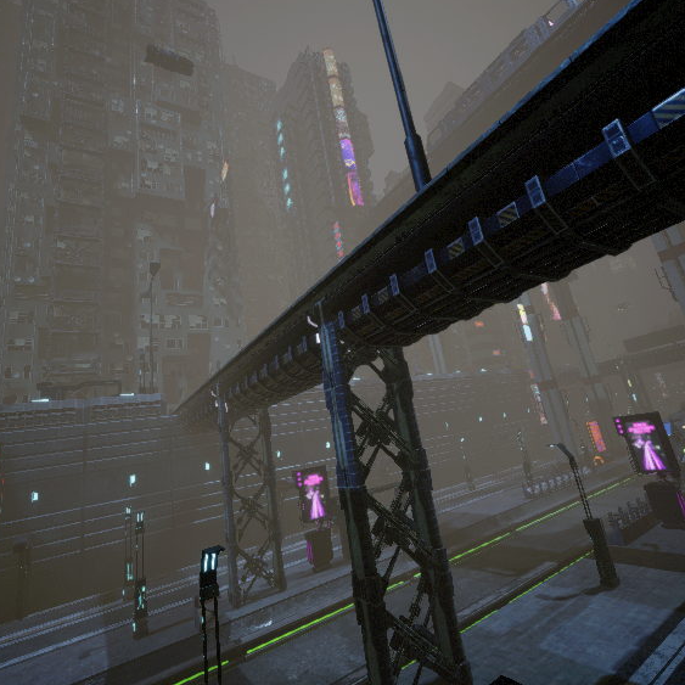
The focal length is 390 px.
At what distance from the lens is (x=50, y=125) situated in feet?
161

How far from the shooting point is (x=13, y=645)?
72.2 feet

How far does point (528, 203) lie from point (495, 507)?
1271 inches

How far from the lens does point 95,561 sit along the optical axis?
1165 inches

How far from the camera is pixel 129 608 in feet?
80.3

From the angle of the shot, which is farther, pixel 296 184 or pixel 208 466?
pixel 296 184

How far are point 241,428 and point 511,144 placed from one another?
3499 cm

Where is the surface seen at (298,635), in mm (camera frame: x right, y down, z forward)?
(-2031, 13894, 19273)

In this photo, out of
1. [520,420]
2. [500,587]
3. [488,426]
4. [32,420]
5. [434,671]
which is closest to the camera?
[434,671]

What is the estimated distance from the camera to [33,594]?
2754cm

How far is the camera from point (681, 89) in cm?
490

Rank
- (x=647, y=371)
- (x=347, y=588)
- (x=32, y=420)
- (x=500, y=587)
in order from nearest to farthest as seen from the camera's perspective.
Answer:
(x=500, y=587), (x=347, y=588), (x=32, y=420), (x=647, y=371)

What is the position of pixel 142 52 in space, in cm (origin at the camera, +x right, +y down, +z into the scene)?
(-3109, -4536, 5993)

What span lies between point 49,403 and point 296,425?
20429 mm

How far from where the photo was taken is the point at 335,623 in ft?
65.5

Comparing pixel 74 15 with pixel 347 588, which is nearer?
pixel 347 588

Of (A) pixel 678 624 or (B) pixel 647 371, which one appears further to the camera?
(B) pixel 647 371

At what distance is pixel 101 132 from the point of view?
5042cm

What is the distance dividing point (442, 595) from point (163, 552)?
27349mm

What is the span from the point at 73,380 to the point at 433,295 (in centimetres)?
4552

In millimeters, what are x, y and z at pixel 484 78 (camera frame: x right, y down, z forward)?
(16698, -30890, 43538)

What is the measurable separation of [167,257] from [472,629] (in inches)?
2127

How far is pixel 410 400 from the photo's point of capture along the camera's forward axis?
44.3 feet
